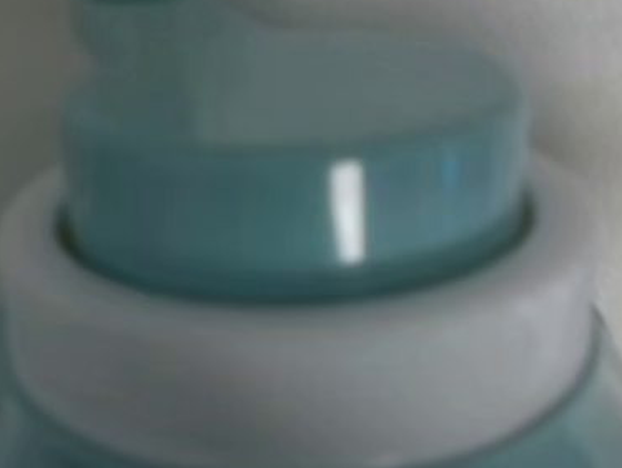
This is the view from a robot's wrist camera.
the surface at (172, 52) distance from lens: 11.7 centimetres.
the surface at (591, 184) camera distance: 12.5 centimetres.
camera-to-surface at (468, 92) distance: 12.3 centimetres.
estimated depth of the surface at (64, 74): 11.4 centimetres.
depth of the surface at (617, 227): 12.7 centimetres.
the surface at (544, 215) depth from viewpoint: 13.0 centimetres.
